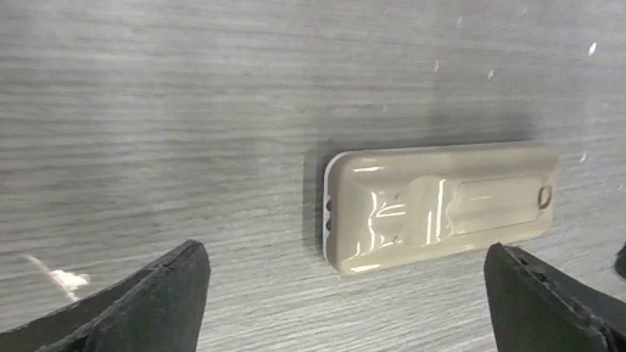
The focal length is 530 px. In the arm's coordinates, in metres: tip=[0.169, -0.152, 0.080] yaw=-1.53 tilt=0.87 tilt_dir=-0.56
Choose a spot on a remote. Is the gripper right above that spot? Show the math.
Remote: pixel (440, 205)
Where the gripper would land: (262, 213)
Gap right in the image: about 0.071 m
Gap up in the image: about -0.001 m
Image right, in the arm's axes = (cos(yaw), sin(yaw)) = (cos(-1.53), sin(-1.53)) = (0.041, -0.999)
Image up, in the arm's axes = (-sin(yaw), cos(yaw)) = (0.999, 0.041)
Move = gap right * image right + gap up * image up = 0.071 * (0.041, -0.999) + (-0.001) * (0.999, 0.041) = (0.002, -0.071) m
New position = tip + move = (0.169, -0.152) + (0.002, -0.071) = (0.171, -0.223) m
Distance to move = sqrt(0.002^2 + (-0.071)^2) = 0.071 m
Lined up (within 0.02 m)? 0.071 >= 0.02, so no
